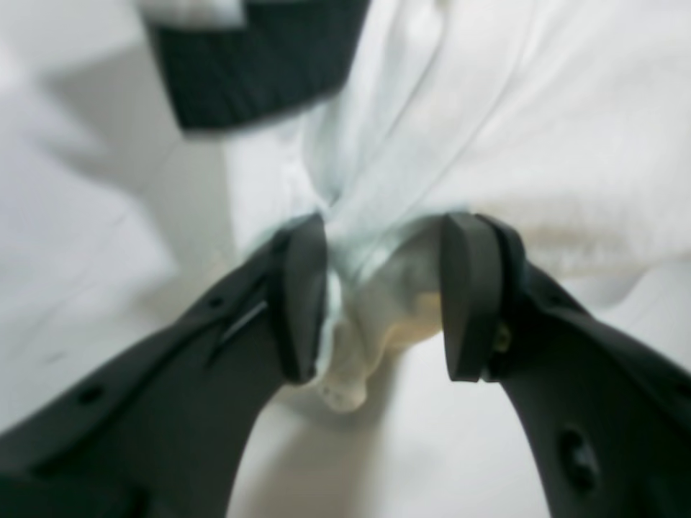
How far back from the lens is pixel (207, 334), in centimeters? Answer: 7.6
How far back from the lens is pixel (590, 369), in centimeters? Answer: 6.2
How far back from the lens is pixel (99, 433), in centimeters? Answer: 5.5
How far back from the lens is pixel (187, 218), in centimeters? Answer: 13.4
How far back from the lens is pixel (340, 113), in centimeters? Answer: 11.4
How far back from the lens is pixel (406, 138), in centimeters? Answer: 11.4
